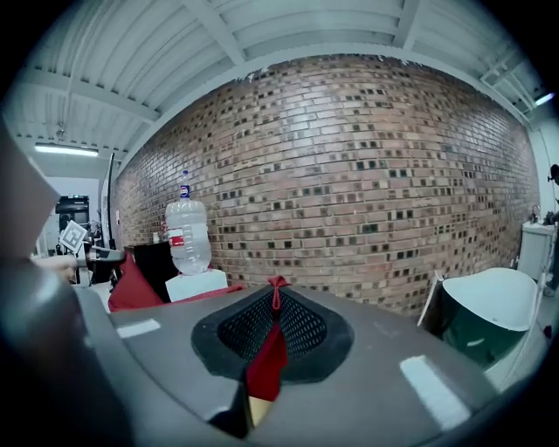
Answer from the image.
- Estimate how far from the lens point (272,274) is.
1. 1.341m 2. 0.849m
- 2.
- is point (322,217) behind point (257,271) depth-wise
1. No 2. Yes
- 1.
- Of point (185,220) and point (210,235), which one is farther from the camera?
1. point (210,235) 2. point (185,220)
- 1.
